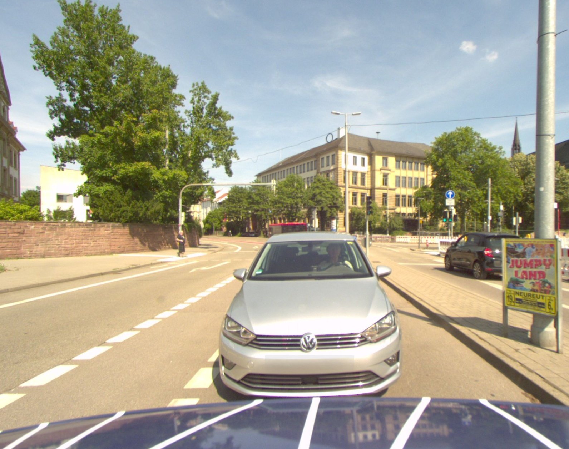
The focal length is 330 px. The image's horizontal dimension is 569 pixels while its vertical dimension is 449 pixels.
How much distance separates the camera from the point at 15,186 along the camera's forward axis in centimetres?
5709

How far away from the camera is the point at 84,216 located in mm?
75938

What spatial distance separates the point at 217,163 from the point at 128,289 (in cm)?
1924

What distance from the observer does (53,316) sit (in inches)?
298

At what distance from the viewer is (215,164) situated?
30.3 meters

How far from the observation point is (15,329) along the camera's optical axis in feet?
21.6

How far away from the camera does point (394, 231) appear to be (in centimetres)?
5830

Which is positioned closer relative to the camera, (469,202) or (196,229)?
(196,229)

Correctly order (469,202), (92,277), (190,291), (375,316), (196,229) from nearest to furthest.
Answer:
(375,316) < (190,291) < (92,277) < (196,229) < (469,202)

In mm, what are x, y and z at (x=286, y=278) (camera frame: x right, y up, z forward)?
(58, -834, 5009)

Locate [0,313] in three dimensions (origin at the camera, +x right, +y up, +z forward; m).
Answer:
(-6.44, -2.05, 8.14)

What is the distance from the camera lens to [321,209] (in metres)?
62.8

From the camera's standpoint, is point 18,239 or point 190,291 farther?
point 18,239

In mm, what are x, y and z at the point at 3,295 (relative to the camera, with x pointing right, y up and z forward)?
(-7945, -2046, 10133)

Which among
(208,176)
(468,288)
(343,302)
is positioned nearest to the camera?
(343,302)

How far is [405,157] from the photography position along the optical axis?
74.1 meters

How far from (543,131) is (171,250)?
99.3 ft

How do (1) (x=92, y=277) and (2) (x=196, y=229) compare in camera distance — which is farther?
(2) (x=196, y=229)

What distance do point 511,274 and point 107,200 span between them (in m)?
26.4

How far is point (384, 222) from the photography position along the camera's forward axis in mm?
58731

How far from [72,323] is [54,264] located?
13.6 meters

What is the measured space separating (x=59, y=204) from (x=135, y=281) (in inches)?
2918

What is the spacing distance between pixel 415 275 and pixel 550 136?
7926 millimetres
